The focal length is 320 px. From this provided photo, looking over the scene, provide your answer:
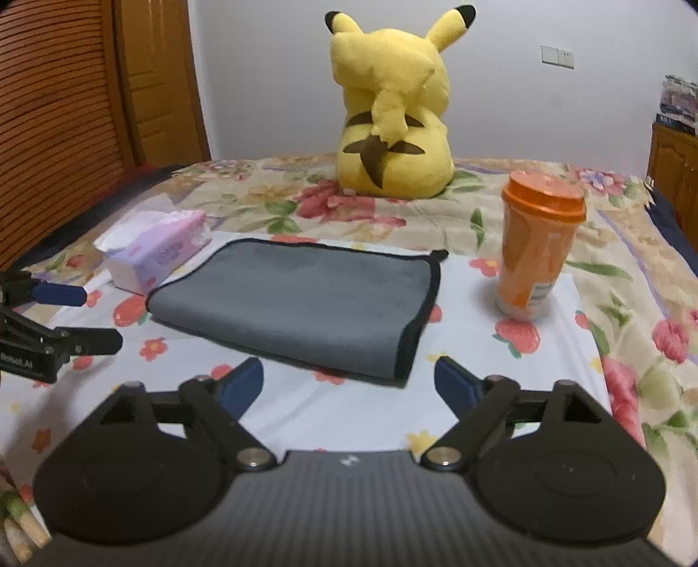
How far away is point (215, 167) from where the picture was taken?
0.91m

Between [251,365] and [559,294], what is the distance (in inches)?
13.75

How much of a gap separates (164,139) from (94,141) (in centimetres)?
94.8

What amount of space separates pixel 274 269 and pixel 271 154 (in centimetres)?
160.2

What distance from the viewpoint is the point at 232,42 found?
1362 millimetres

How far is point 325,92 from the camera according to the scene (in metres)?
1.45

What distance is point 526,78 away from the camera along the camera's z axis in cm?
111.7

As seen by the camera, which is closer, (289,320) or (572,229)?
(572,229)

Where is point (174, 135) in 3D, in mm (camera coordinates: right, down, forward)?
(-1017, -870, 1508)

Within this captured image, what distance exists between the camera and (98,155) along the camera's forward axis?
0.67m

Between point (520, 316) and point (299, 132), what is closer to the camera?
point (520, 316)

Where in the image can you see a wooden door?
[87,109]

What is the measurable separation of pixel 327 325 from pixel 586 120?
1.67m

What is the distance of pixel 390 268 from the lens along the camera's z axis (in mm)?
369

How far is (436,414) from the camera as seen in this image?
0.736ft

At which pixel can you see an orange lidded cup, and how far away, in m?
[536, 244], 0.245 m

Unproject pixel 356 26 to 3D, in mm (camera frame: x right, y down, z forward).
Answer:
(12, -607, 575)

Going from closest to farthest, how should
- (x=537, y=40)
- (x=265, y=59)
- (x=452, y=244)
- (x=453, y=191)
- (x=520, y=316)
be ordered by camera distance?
(x=520, y=316), (x=452, y=244), (x=453, y=191), (x=537, y=40), (x=265, y=59)

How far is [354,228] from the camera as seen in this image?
53.0 cm
